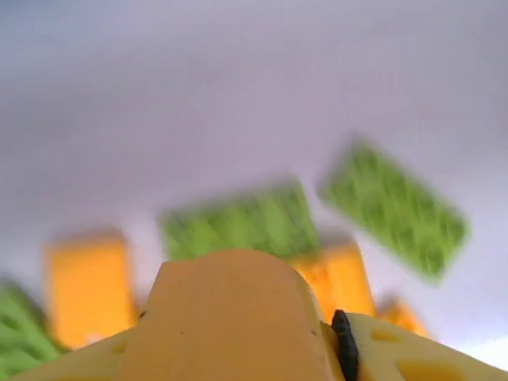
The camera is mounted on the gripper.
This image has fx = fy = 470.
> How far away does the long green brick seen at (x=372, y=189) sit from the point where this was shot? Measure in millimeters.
209
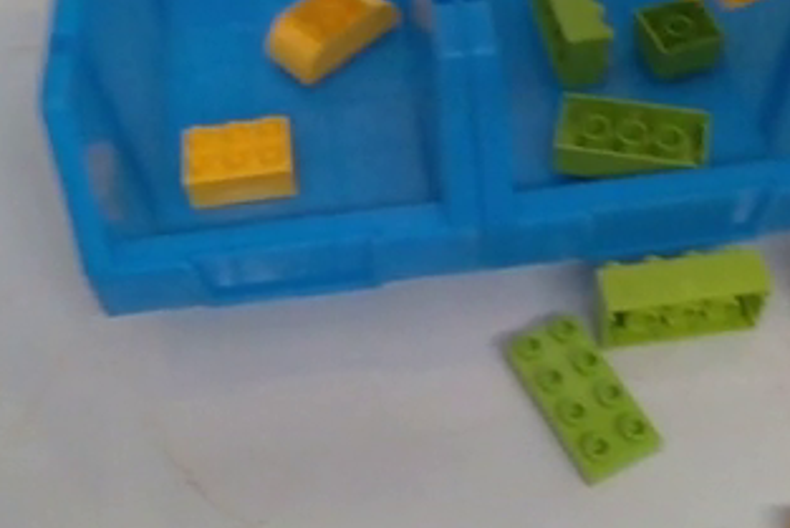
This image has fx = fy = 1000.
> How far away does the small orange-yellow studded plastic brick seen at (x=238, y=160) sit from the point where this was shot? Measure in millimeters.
442
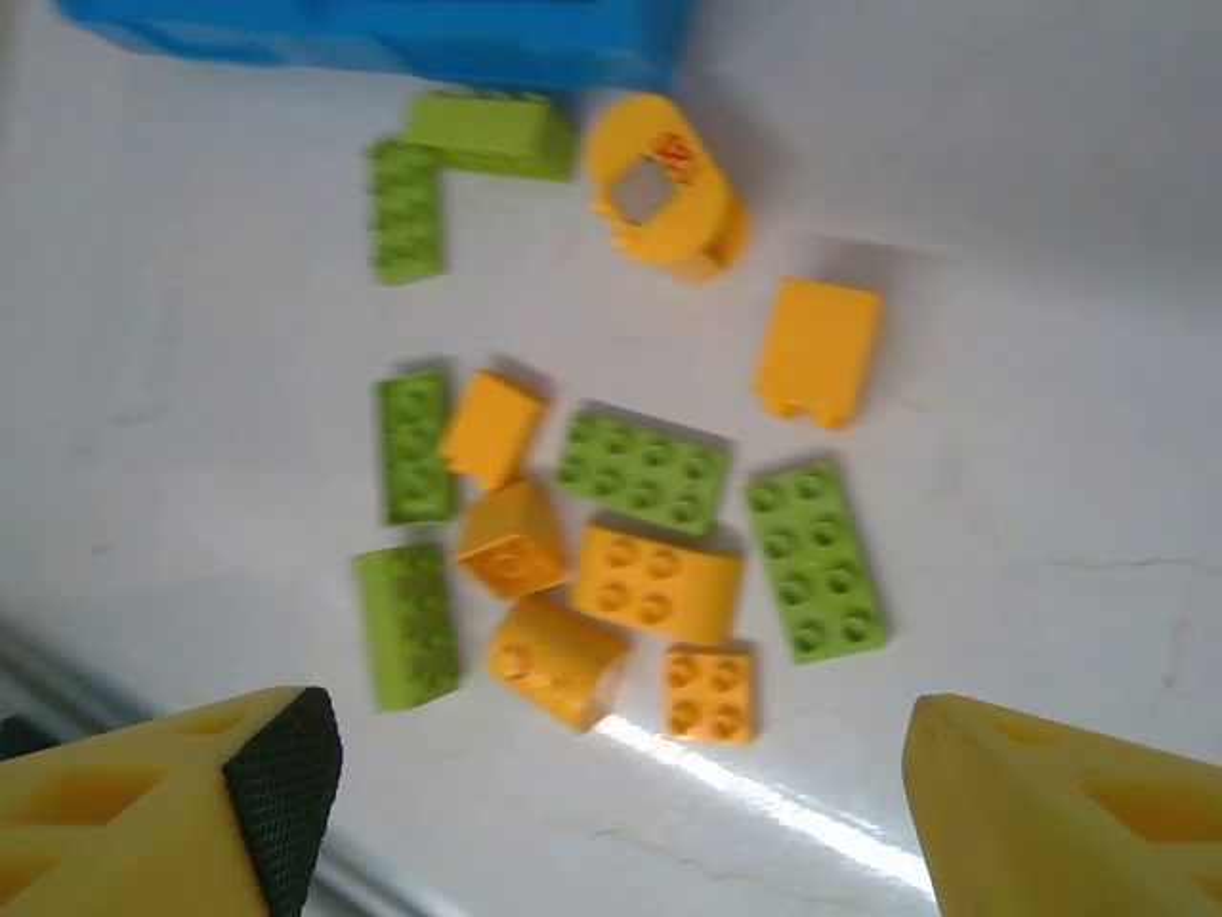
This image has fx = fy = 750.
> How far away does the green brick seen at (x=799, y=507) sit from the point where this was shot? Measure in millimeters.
255
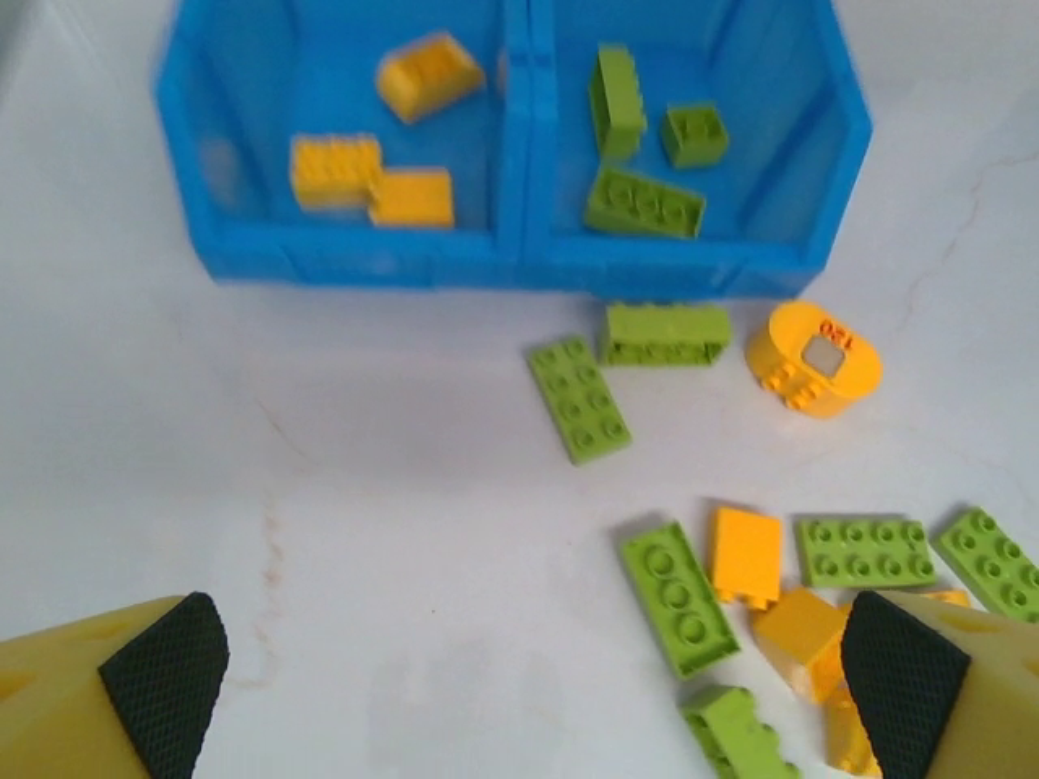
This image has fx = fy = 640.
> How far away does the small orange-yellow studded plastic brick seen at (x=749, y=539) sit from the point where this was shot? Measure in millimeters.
301
